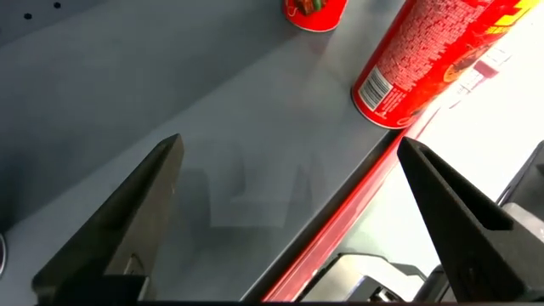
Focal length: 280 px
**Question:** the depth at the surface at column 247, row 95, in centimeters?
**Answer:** Approximately 25 cm.

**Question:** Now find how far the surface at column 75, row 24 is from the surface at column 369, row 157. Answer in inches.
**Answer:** Approximately 12 in.

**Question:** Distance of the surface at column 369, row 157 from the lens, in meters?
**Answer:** Approximately 0.24 m.

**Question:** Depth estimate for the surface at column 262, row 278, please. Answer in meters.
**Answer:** Approximately 0.18 m.

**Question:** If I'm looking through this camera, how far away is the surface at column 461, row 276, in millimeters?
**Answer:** Approximately 82 mm.

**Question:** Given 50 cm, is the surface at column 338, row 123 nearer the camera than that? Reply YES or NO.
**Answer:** YES.

